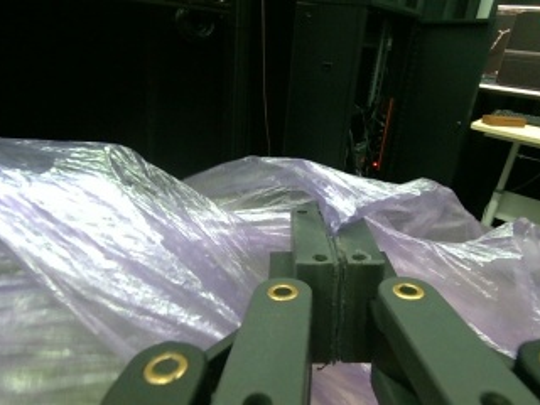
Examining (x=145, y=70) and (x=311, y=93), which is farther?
(x=311, y=93)

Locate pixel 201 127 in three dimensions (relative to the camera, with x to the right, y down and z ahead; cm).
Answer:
(-29.2, -32.4, 160.3)

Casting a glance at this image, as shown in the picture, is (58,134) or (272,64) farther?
(272,64)

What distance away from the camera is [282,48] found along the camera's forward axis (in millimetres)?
1579

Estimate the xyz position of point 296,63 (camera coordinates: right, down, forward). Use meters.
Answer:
(0.119, -0.619, 1.626)

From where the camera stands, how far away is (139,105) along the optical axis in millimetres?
1427

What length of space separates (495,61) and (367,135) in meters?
0.723

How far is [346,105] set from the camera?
158.2cm

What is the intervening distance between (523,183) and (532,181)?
0.036 meters

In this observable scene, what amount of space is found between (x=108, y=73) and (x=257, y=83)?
581 millimetres

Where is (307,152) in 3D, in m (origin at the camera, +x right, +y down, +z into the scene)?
(0.183, -0.237, 1.744)

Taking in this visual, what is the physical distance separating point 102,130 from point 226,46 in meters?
0.589

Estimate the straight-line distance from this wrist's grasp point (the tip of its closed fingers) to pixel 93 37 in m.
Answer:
1.406

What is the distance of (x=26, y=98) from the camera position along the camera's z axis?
1199 mm

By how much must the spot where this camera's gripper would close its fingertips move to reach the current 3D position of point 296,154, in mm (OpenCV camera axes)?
(114, -239, 1662)

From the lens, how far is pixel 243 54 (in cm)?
150.8

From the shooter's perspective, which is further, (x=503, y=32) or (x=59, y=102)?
(x=503, y=32)

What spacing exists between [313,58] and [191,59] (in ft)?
1.681

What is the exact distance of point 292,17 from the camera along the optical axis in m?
1.546

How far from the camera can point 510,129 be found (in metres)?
1.316

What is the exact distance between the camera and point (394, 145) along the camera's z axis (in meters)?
2.044

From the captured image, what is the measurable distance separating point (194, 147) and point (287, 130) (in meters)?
0.450

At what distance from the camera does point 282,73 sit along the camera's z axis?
5.335 feet

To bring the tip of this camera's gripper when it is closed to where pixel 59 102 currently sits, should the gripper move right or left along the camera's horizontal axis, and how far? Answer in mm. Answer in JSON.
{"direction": "left", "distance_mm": 715}
